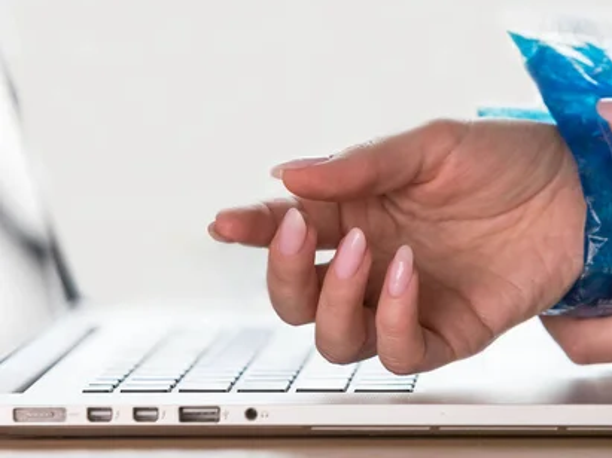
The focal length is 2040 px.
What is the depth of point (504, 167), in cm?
71.0
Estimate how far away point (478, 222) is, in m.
0.713
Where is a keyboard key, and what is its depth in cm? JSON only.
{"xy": [264, 385], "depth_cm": 66.1}
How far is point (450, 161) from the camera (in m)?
0.694
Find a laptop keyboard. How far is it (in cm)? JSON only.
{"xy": [241, 368], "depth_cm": 69.3}
